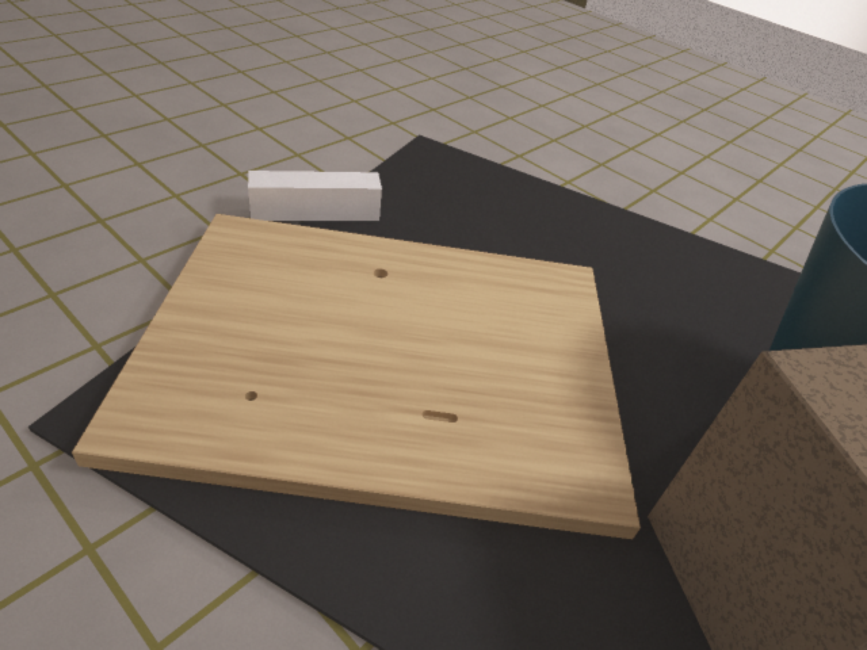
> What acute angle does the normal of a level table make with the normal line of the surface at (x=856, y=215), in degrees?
81
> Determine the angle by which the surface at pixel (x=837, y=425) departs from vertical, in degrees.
90
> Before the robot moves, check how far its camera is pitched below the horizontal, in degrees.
43
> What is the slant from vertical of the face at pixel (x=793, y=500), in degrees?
0
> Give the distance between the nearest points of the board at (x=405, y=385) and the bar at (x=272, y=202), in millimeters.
10
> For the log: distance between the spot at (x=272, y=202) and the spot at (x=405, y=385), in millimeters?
140
